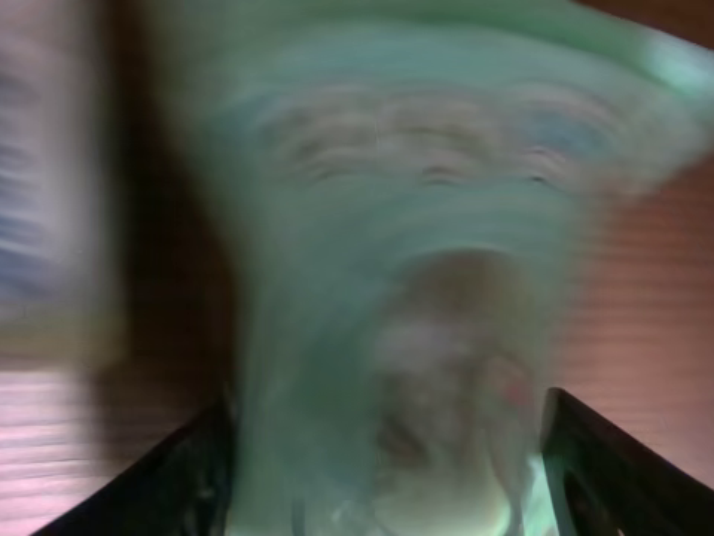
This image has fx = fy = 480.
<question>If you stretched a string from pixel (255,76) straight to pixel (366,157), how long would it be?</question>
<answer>2.6 centimetres</answer>
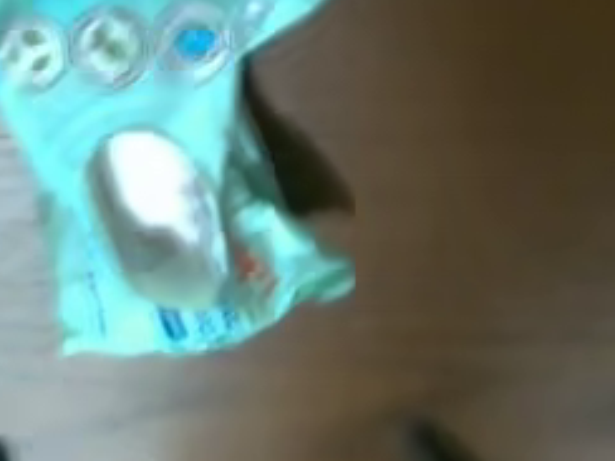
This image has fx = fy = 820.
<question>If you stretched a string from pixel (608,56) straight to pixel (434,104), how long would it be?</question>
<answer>4.3 centimetres</answer>
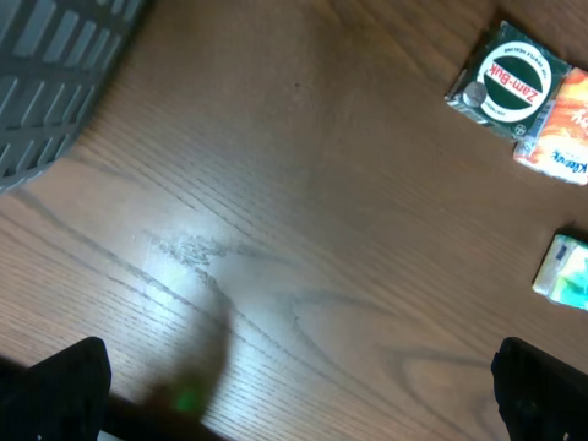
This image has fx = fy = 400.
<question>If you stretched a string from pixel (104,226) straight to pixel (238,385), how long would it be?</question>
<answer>18.4 centimetres</answer>
